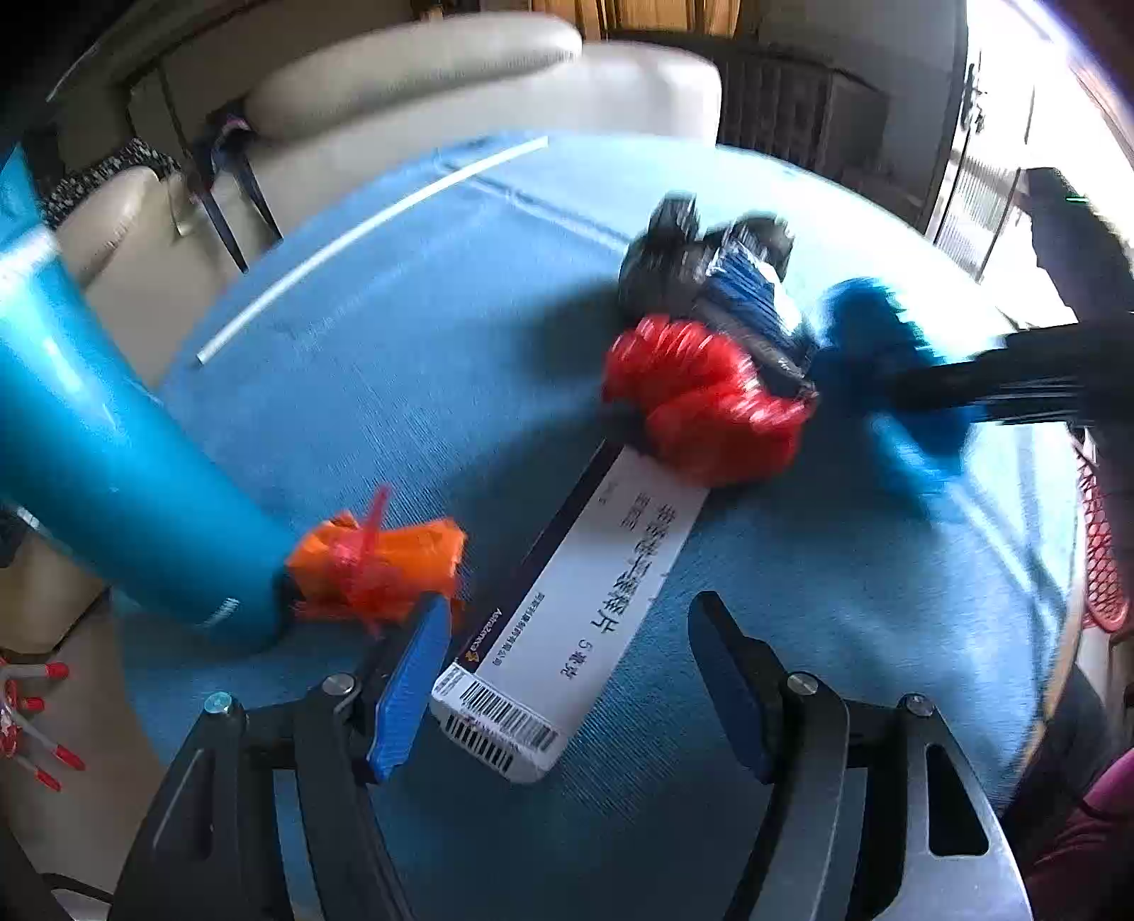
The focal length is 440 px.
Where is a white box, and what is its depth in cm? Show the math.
Position in the image: (568, 617)
Edge pixels: (518, 577), (627, 648)
Size in the image = √((627 − 518)² + (648 − 577)²) = 130 px
True size ≈ 4.7 cm
Distance = focal length × true size / size in the image = 440 × 4.7 / 130 = 15.9 cm
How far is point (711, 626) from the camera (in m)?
0.097
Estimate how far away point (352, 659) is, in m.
0.143
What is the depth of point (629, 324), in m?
0.237
